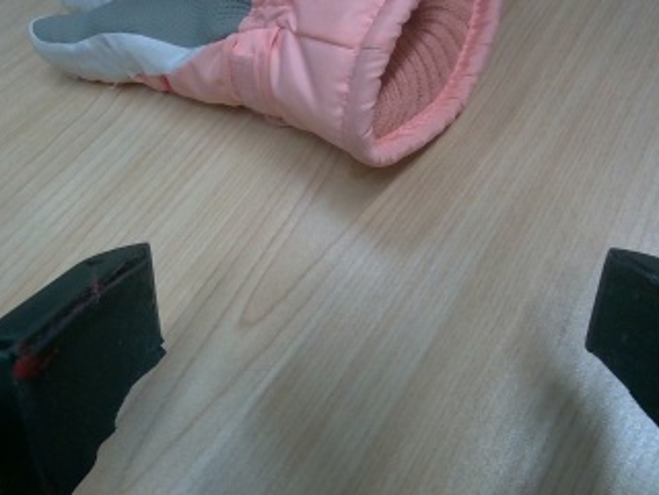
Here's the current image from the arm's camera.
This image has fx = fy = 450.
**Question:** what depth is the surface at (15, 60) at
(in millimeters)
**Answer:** 229

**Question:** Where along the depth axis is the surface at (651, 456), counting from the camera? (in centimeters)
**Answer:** 9.3

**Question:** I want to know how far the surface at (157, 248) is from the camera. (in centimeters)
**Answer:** 14.7

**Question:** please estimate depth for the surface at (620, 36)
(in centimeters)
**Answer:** 15.4

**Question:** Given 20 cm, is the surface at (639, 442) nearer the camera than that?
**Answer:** Yep.

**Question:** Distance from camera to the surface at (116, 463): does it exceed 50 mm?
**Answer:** Yep.

